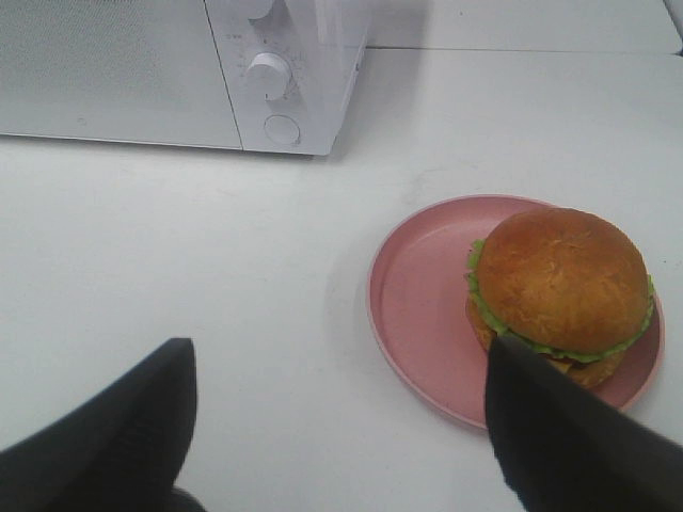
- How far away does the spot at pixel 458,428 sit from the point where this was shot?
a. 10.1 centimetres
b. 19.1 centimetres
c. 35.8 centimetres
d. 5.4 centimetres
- c. 35.8 centimetres
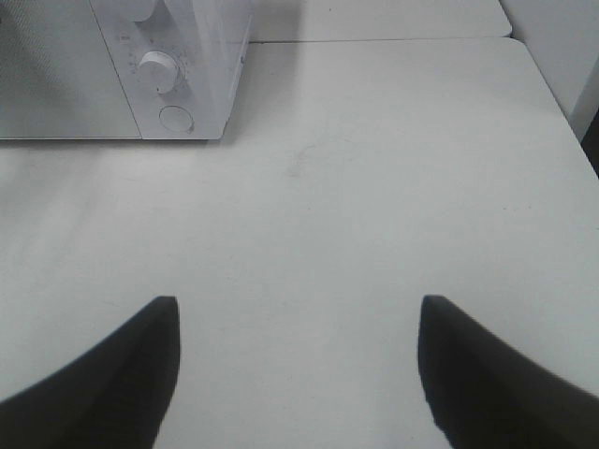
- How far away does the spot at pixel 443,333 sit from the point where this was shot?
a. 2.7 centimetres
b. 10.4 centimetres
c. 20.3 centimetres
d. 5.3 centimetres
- b. 10.4 centimetres
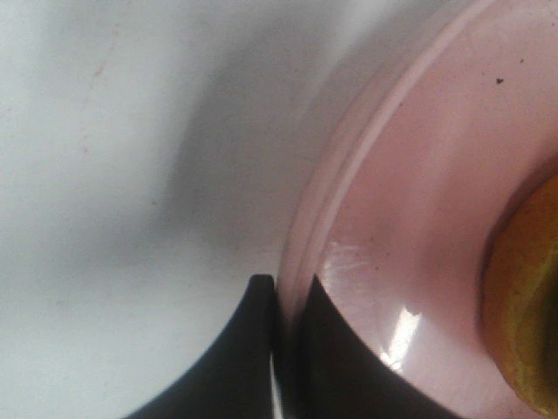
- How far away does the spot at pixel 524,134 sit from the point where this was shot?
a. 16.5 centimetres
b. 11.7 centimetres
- b. 11.7 centimetres
